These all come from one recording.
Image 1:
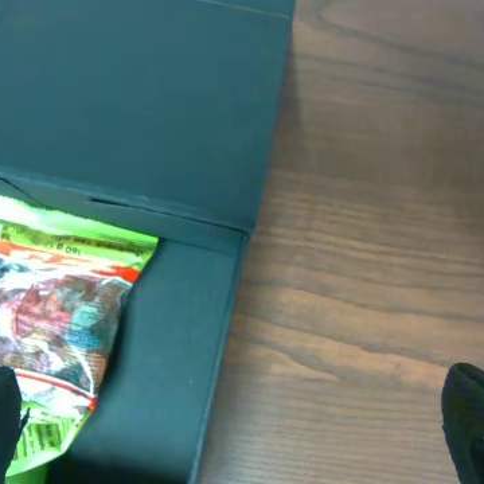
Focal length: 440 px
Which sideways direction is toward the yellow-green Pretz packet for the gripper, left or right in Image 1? left
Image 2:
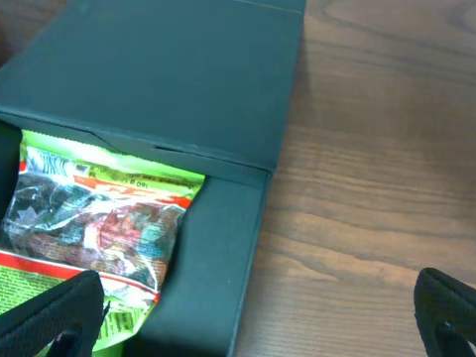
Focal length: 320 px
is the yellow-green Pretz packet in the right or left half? left
